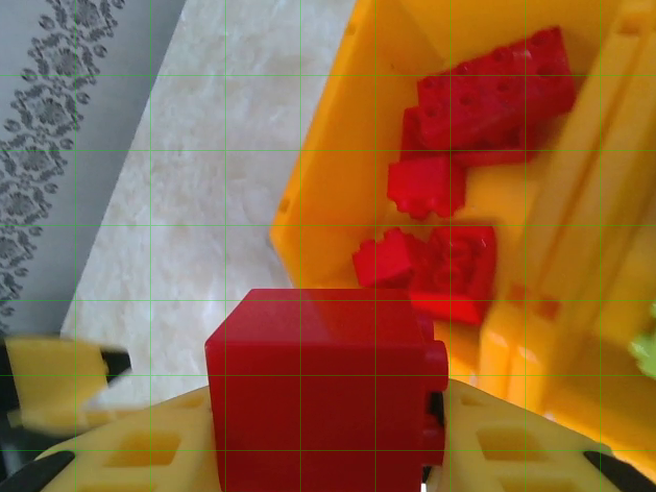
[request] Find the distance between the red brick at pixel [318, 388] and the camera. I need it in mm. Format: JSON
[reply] {"value_mm": 66}
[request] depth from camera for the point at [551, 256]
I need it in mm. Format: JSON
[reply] {"value_mm": 125}
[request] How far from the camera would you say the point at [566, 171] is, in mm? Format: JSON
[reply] {"value_mm": 126}
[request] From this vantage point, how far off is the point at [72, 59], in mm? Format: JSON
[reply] {"value_mm": 471}
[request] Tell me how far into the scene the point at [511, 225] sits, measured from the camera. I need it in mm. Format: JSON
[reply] {"value_mm": 206}
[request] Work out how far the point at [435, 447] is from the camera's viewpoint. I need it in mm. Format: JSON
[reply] {"value_mm": 63}
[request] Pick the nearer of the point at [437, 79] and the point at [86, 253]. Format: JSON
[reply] {"value": "point at [437, 79]"}
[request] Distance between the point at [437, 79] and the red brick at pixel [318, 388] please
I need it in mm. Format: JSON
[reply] {"value_mm": 176}
